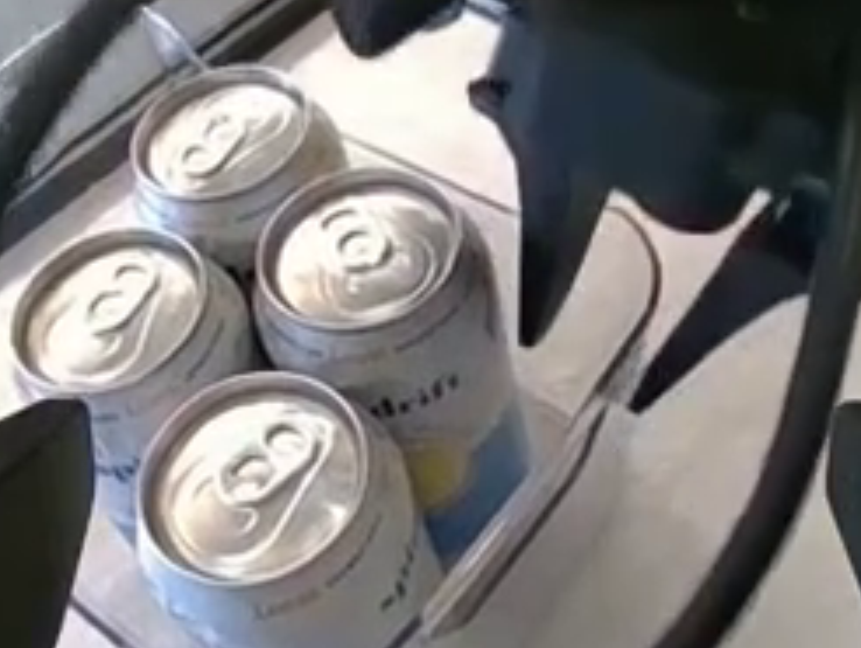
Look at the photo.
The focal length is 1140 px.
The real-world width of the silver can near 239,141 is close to 5.9 cm.
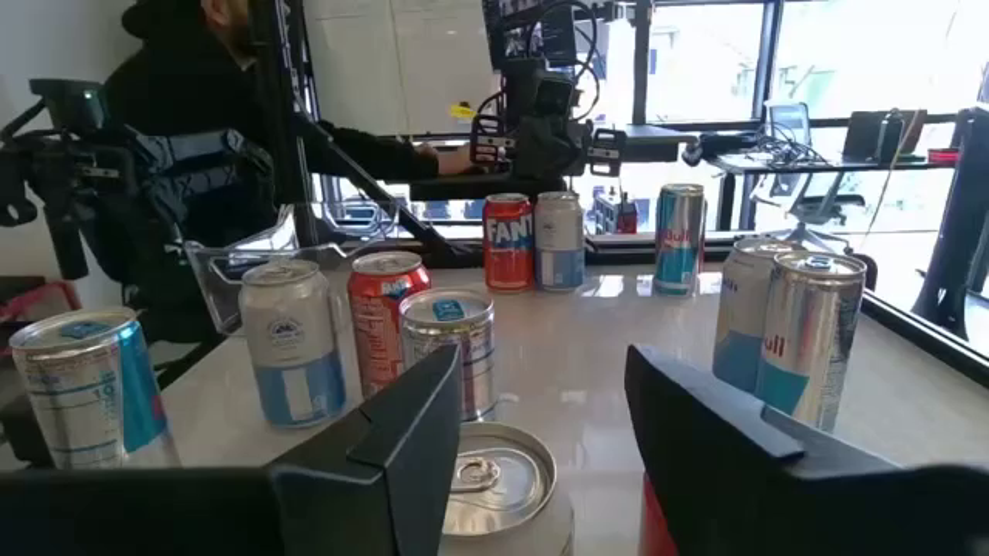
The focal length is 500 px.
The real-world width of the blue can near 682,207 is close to 5.5 cm.
